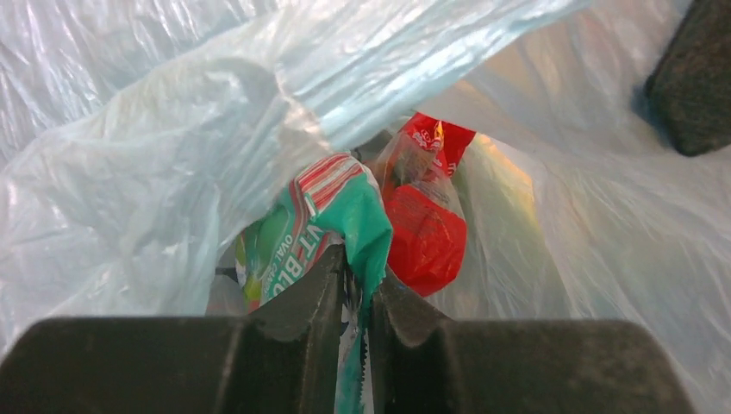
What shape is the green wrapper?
It is crumpled and irregular, pinched into a narrow strip toward the gripper.

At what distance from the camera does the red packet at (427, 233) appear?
Approximately 0.21 metres.

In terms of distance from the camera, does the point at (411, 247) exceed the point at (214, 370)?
yep

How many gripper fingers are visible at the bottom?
Two

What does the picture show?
A dark gripper holds a crumpled green plastic wrapper inside a pale, translucent plastic bag, with a red and clear wrapper behind it.

